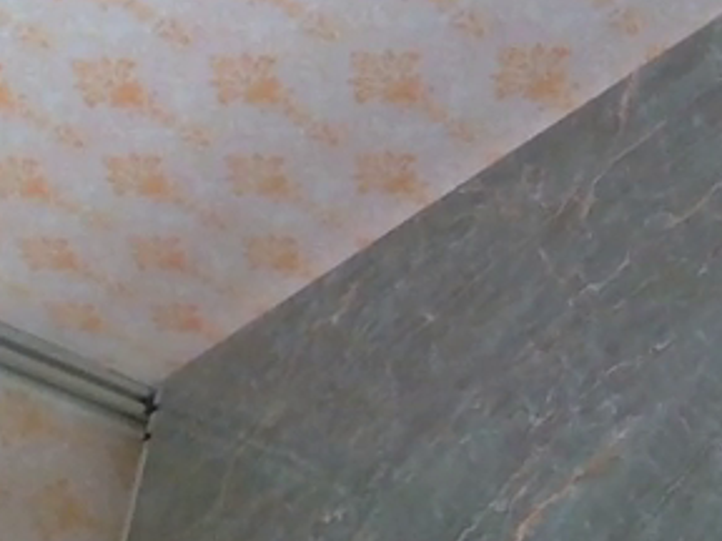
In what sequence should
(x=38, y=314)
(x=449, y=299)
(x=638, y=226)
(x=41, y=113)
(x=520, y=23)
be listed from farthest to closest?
(x=38, y=314) → (x=41, y=113) → (x=449, y=299) → (x=520, y=23) → (x=638, y=226)

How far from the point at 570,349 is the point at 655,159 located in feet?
0.393

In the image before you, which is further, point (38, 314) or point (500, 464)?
point (38, 314)

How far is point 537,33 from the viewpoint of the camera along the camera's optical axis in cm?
59.2

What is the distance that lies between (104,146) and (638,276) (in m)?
0.405

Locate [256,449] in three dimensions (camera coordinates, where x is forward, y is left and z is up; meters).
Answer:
(0.755, 0.075, -0.133)

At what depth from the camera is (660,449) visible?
0.451m

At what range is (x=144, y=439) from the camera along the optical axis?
98.9 cm

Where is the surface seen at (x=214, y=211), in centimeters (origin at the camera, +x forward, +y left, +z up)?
(77.1, 11.1, 4.6)

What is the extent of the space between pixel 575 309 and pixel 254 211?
12.09 inches

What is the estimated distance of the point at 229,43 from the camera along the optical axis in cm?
63.2

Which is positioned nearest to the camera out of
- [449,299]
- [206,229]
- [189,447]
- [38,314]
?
[449,299]

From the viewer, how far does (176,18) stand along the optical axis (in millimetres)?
620

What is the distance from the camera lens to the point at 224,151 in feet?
2.347

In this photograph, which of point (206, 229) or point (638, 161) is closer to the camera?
point (638, 161)

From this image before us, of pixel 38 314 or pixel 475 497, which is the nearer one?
pixel 475 497

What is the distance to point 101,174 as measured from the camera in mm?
753

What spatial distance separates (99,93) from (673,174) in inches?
15.30

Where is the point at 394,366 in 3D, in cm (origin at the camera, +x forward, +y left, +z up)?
(65.9, -2.4, -6.3)

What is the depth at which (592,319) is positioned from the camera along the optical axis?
52.8cm

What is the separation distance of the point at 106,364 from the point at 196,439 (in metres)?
0.184

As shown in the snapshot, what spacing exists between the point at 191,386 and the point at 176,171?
0.241 m

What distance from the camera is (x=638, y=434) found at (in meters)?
0.466
